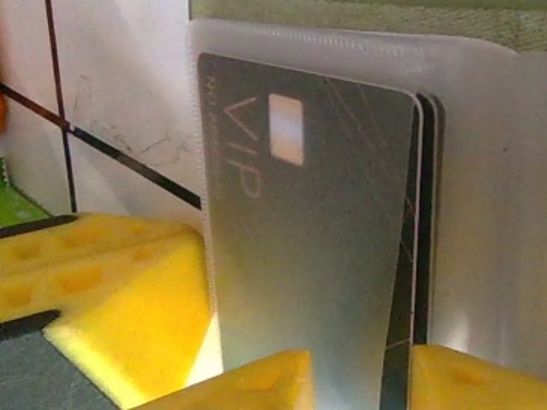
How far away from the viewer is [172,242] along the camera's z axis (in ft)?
0.450

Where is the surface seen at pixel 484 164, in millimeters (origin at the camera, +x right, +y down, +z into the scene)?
(27, -5, 74)

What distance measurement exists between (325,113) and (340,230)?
1.9cm

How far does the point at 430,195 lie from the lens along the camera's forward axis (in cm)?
8.0

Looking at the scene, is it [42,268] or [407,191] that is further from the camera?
[42,268]

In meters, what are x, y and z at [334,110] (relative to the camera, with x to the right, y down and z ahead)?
(0.009, -0.014, 0.089)

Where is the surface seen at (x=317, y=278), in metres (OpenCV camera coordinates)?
(0.008, 0.013, 0.105)

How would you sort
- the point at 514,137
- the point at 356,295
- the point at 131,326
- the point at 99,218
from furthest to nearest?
the point at 99,218 > the point at 131,326 > the point at 356,295 > the point at 514,137

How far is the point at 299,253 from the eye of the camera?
0.106 meters

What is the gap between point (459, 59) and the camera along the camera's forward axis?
74 millimetres

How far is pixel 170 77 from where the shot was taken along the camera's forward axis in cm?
14.2

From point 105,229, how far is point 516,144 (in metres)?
0.108

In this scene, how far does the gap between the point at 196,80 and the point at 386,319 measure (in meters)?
0.059

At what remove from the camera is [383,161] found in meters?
0.084

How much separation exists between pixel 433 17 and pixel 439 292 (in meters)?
0.040

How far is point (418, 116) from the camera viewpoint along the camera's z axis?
0.077 metres

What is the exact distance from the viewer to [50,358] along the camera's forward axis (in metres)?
0.117

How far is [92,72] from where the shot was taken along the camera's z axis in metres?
0.169

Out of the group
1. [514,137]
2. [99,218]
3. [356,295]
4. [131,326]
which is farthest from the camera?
[99,218]

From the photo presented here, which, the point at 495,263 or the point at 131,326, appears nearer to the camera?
the point at 495,263

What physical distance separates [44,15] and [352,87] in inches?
5.08

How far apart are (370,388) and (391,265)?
0.085 ft
